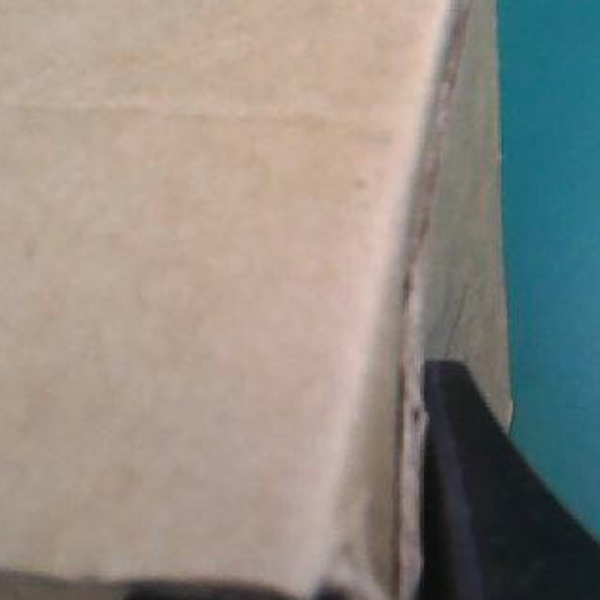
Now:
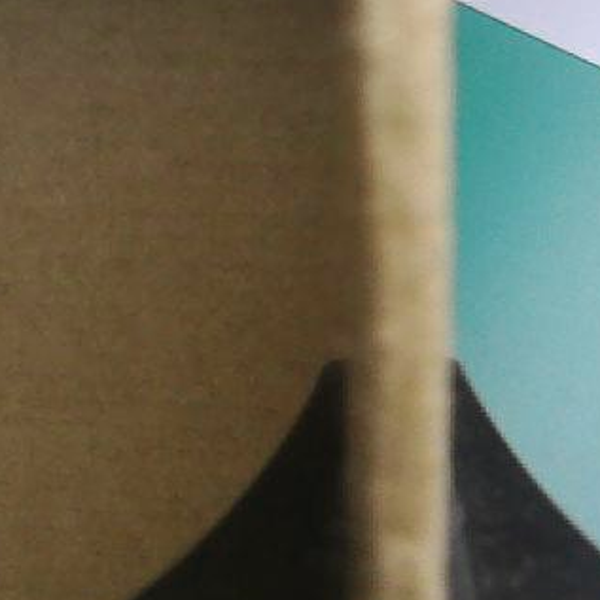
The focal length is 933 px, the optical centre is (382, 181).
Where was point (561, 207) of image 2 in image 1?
out of view
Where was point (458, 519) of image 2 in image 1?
on the gripper
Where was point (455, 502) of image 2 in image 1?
on the gripper
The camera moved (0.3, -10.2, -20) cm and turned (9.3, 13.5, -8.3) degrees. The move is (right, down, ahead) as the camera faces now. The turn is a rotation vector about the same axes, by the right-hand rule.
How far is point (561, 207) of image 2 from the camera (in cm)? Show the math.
Match in image 1: out of view, so can't triangulate
Estimated depth ~ 58.1 cm
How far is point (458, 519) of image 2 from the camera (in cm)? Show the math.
Match in image 1: it moves with the camera, so can't triangulate
Estimated depth ~ 8.2 cm
